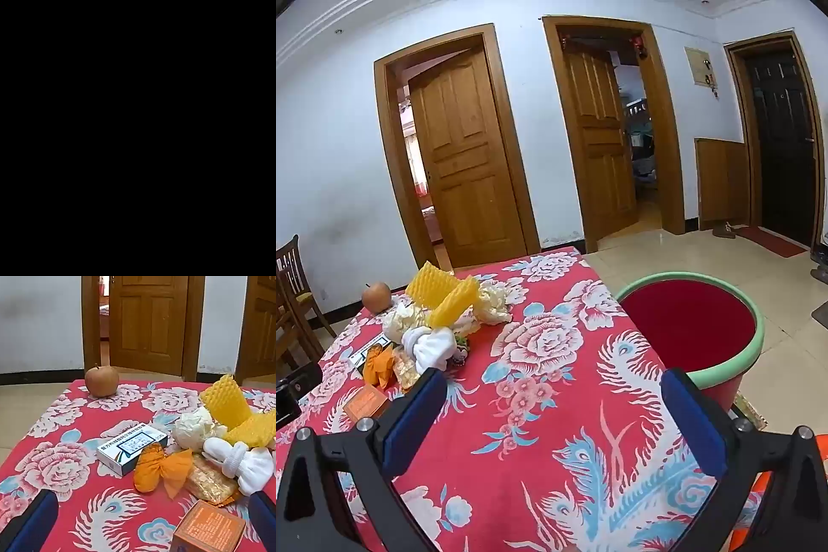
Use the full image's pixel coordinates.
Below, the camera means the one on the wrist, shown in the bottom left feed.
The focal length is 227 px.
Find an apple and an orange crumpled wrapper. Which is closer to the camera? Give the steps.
Apple: pixel (101, 380), depth ≈ 42.8 cm
Orange crumpled wrapper: pixel (161, 470), depth ≈ 24.5 cm
Compare the depths: 24.5 < 42.8
Closer to the camera: orange crumpled wrapper
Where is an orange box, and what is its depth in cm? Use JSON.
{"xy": [207, 538], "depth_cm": 15.3}
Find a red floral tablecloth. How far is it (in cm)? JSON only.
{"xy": [69, 478], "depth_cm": 25.9}
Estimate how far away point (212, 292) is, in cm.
153.1
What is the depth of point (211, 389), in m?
0.290
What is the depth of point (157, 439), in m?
0.304
